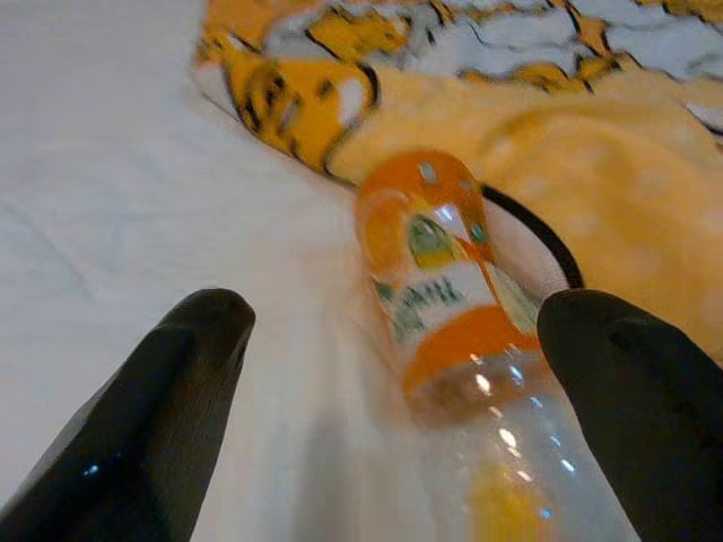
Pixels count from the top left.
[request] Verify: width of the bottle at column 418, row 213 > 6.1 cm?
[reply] No.
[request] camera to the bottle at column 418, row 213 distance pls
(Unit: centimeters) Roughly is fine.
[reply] About 17 cm from the camera.
